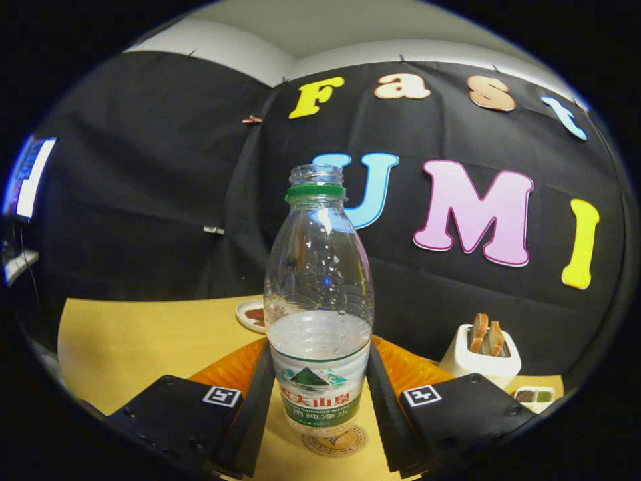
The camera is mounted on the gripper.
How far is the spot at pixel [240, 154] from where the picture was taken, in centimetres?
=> 103.8 centimetres
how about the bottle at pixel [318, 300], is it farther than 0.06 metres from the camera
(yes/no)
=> yes
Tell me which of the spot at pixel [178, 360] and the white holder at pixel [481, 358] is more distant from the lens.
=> the spot at pixel [178, 360]
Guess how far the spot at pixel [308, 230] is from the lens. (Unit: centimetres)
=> 10.5 centimetres
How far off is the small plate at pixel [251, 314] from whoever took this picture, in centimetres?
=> 55.6 centimetres
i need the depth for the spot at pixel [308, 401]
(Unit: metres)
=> 0.091 metres
